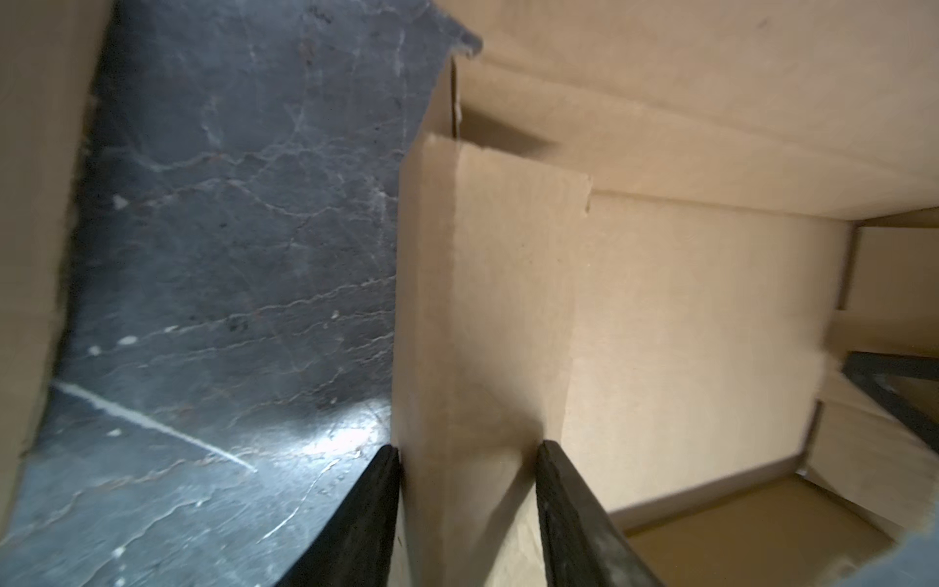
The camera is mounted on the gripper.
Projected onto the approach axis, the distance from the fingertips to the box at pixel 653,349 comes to 6 centimeters.
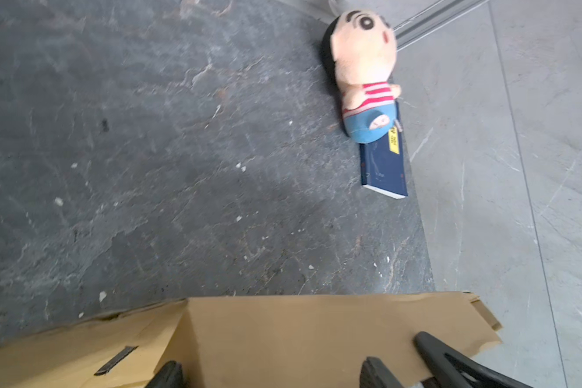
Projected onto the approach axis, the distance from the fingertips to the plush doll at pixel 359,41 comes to 38 centimeters.
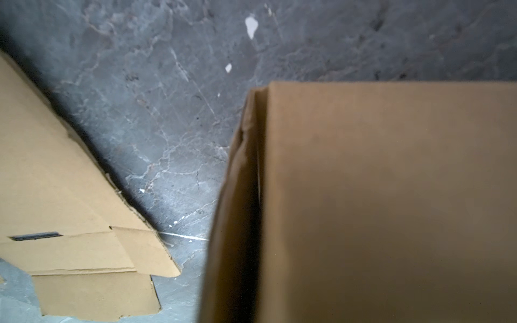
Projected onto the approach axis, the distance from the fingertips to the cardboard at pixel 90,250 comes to 5 centimeters.
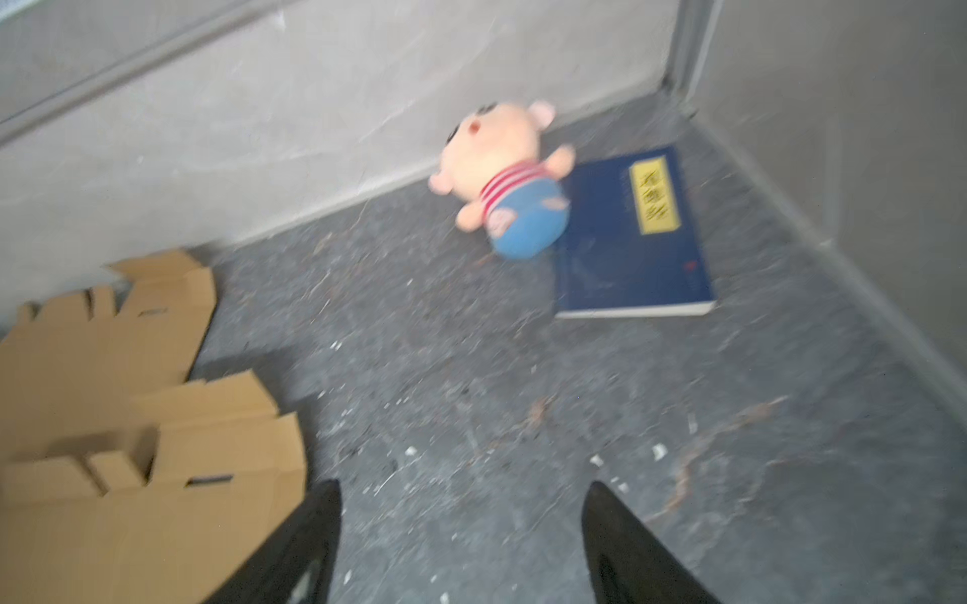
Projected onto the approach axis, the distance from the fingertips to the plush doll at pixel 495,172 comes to 30 centimeters.
